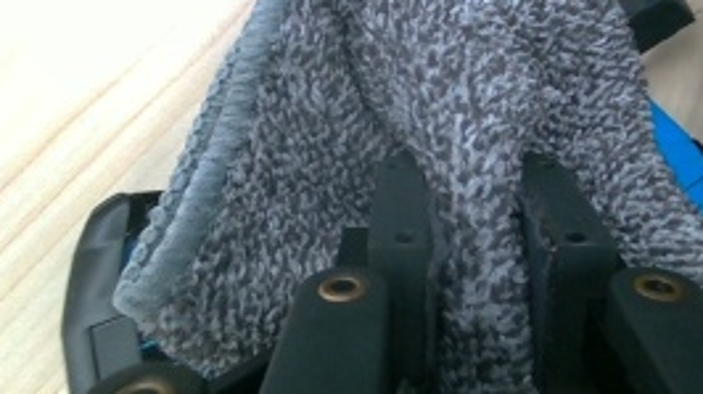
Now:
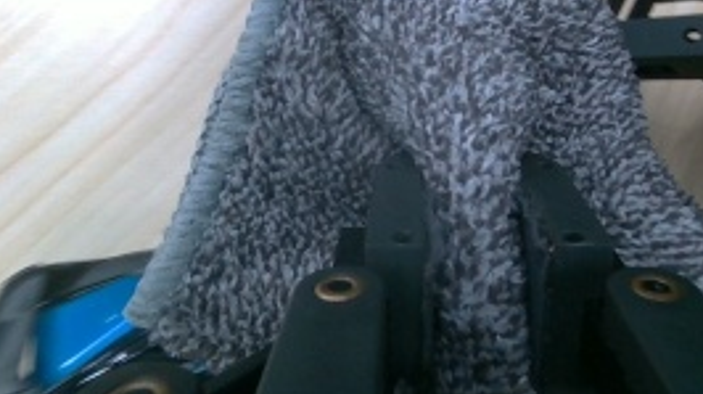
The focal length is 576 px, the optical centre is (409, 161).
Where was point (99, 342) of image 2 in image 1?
hidden
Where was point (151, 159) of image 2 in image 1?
hidden
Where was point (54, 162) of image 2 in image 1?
[123, 107]
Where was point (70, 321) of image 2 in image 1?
hidden
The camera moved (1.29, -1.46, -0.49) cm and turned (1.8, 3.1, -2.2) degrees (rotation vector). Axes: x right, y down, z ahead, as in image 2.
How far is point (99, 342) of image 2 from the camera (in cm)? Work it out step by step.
Same point in image 1: hidden, so can't triangulate
Depth by eye ~ 12.4 cm
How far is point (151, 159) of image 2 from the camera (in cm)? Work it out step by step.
Same point in image 1: hidden, so can't triangulate
Depth by eye ~ 17.3 cm
